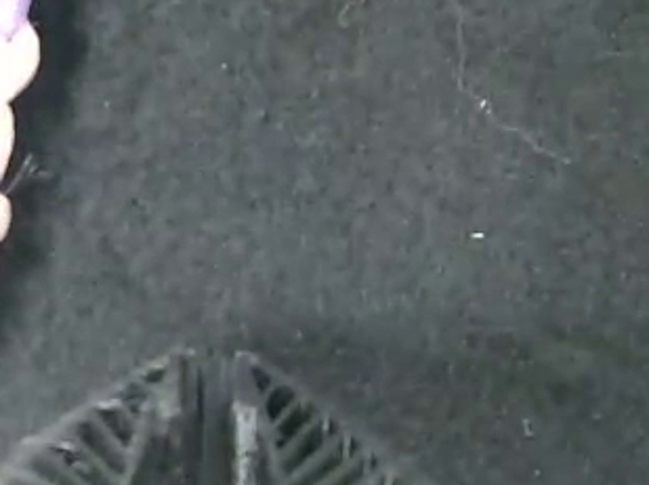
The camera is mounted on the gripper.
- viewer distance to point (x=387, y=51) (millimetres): 146
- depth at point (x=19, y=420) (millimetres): 134
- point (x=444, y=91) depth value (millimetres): 147
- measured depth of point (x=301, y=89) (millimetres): 143
